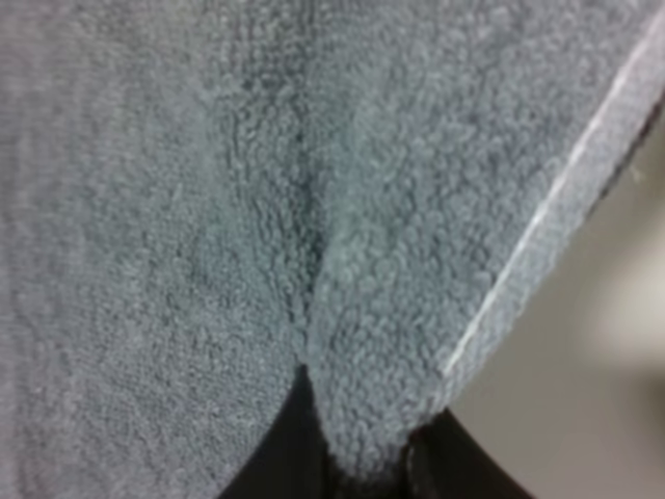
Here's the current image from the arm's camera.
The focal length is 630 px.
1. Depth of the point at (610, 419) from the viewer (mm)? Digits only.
159
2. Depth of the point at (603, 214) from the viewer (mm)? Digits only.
148
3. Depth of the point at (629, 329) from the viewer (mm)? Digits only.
154
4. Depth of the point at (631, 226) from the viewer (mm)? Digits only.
149
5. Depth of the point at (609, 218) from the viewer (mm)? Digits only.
148
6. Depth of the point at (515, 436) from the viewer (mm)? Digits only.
163
